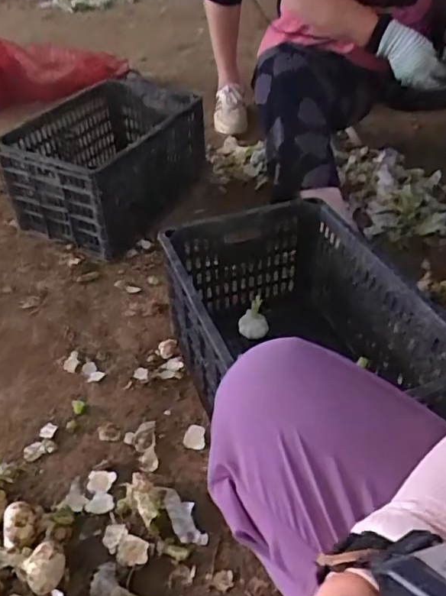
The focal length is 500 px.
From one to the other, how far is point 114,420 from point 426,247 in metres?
0.81

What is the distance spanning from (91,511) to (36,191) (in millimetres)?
697

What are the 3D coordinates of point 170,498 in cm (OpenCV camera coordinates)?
(-7.2, 27.5, 68.8)

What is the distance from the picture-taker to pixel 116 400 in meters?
0.84

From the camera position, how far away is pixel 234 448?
13.62 inches

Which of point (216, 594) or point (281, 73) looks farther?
point (281, 73)

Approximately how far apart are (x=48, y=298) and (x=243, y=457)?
0.78 metres

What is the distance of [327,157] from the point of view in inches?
39.78

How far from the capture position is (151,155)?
3.887 feet

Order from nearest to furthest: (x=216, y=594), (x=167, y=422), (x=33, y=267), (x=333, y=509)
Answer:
(x=333, y=509)
(x=216, y=594)
(x=167, y=422)
(x=33, y=267)

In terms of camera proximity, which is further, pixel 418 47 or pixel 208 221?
pixel 418 47

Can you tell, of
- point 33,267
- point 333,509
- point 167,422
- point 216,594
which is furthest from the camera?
point 33,267

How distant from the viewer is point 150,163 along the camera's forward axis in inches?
47.26

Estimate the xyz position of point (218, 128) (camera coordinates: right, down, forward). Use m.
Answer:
(-0.017, -0.553, 1.658)

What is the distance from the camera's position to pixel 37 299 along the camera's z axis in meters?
1.02

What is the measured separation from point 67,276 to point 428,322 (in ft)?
2.39

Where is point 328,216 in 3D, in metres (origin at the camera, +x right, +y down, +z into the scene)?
(0.177, -0.137, 0.857)

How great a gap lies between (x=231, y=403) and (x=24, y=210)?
96.3cm

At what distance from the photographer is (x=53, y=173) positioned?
1010 mm

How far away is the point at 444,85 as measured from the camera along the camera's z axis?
3.753 feet

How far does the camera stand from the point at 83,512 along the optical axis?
0.70 m

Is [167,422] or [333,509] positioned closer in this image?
[333,509]

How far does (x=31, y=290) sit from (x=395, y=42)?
93.5cm
